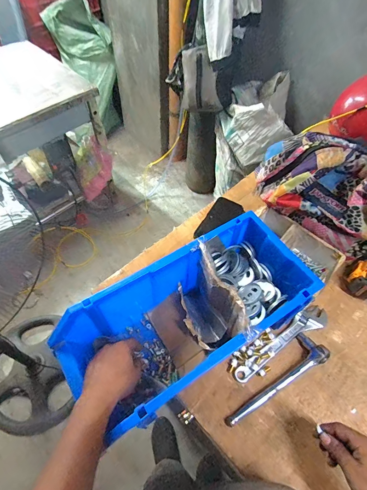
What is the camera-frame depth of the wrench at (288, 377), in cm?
55.7
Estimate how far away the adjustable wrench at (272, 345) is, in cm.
60.4
